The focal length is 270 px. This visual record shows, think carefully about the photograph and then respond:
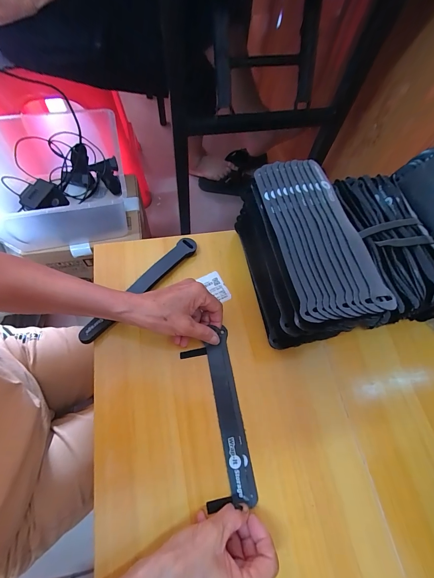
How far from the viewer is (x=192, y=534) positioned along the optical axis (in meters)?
0.230

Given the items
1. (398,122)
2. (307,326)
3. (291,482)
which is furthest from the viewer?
(398,122)

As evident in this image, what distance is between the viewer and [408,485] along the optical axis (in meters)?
0.297

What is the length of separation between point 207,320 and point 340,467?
22.6 cm

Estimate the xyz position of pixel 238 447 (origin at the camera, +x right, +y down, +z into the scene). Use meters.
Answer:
(0.024, 0.180, 0.302)

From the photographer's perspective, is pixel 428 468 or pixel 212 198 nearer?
pixel 428 468

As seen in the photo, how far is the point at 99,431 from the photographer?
0.303 metres

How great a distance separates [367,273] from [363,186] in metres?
0.187

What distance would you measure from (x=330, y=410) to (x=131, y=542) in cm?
25.5

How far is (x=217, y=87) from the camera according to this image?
24.64 inches

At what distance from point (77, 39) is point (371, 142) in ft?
2.356

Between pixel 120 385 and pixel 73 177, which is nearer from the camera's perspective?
pixel 120 385

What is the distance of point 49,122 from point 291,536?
91.5 centimetres

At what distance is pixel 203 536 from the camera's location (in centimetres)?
22.8

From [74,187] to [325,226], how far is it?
0.688 metres

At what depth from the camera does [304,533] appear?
276 millimetres

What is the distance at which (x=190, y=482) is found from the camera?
0.286 m

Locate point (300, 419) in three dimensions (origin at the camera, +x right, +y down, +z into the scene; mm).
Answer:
(102, 160, 324)

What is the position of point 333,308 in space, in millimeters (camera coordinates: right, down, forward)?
(111, 18, 253)

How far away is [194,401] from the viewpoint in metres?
0.321

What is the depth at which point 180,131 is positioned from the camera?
0.635 meters

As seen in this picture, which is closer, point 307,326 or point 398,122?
point 307,326

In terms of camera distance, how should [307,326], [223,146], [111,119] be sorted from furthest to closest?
[223,146], [111,119], [307,326]
